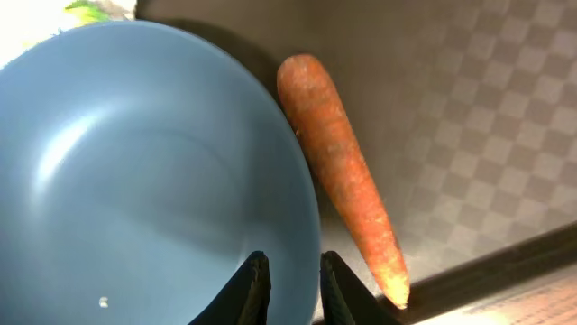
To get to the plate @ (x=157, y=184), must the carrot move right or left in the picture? left
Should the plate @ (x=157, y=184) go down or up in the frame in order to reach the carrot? up
